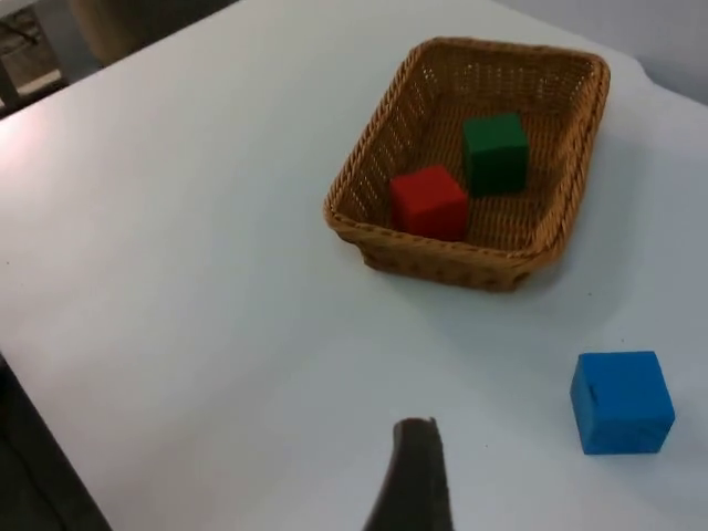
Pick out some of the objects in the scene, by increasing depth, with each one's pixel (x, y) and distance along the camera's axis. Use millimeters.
- blue cube: [622, 403], 428 mm
- red cube: [427, 202], 544 mm
- green cube: [496, 149], 579 mm
- brown wicker basket: [560, 95], 674 mm

